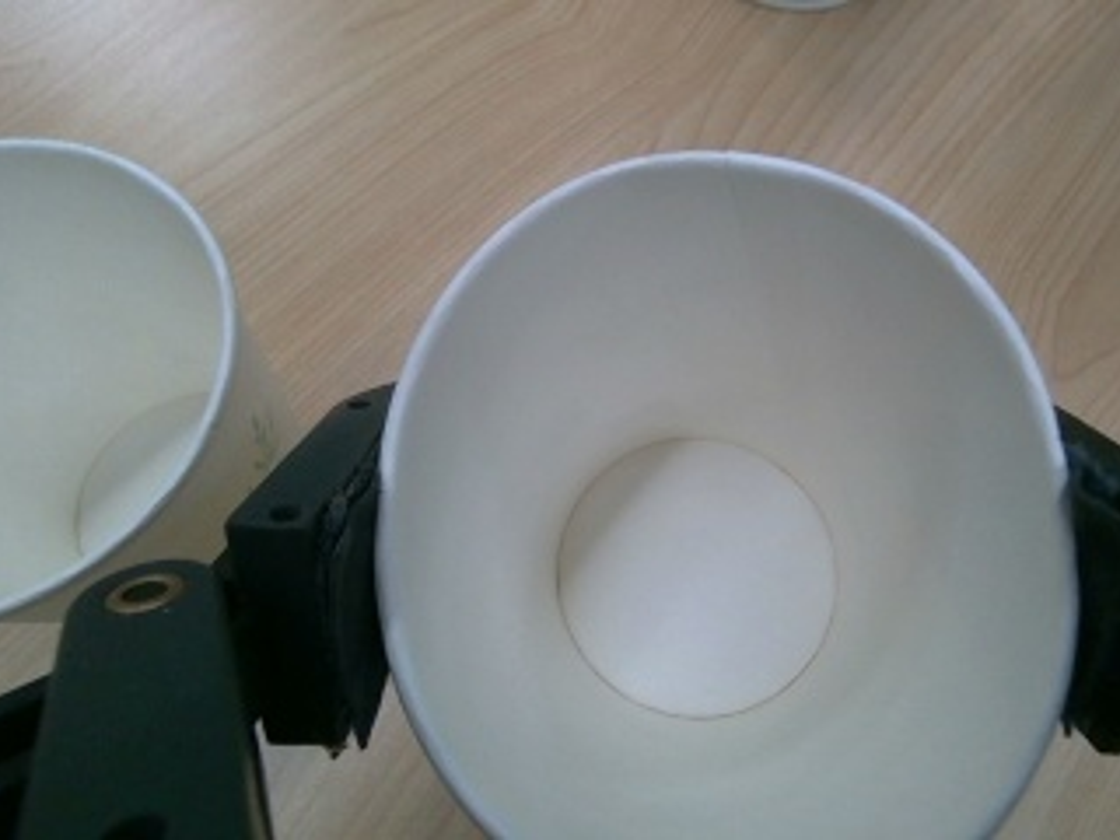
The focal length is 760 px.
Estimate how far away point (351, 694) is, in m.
0.071
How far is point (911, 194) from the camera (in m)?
0.221
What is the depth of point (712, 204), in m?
0.088
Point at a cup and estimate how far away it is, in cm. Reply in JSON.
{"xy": [726, 551], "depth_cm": 13.5}
